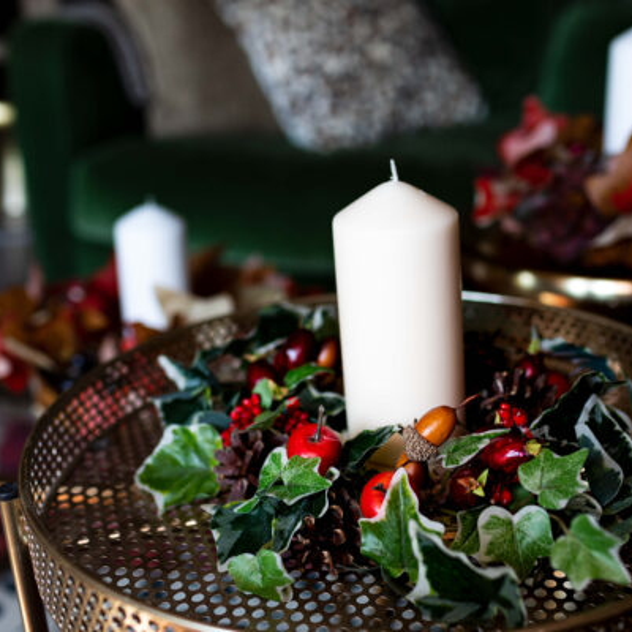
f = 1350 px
Find the true width of the pine cone near column 329, row 536. -> Width-wise, the pine cone near column 329, row 536 comes in at 4.6 centimeters.
Tell me the distance between the floral arrangement on table near column 411, row 504 and the pine cone near column 329, row 536. -> The vector from the floral arrangement on table near column 411, row 504 to the pine cone near column 329, row 536 has a length of 6.4 centimeters.
Of the two, the floral arrangement on table near column 411, row 504 and the sofa armrest near column 62, row 120, which is closest to the camera? -> Looking at the floral arrangement on table near column 411, row 504 and the sofa armrest near column 62, row 120, the camera sits closer to the floral arrangement on table.
